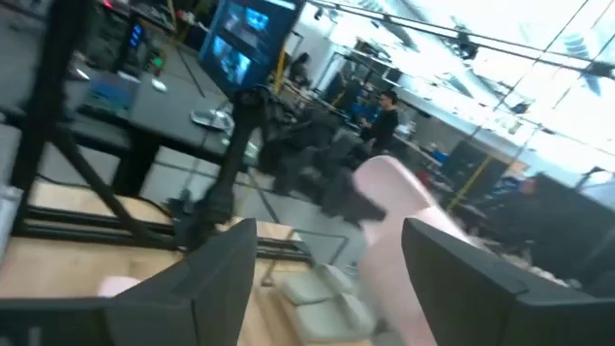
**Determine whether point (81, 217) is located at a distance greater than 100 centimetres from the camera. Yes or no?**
no

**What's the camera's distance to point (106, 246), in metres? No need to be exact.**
0.66 metres

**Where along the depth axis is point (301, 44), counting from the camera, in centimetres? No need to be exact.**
541 centimetres

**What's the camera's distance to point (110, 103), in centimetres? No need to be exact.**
102 centimetres

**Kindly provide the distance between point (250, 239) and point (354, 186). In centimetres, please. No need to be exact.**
32 centimetres

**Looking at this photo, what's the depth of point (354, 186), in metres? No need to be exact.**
0.40 metres

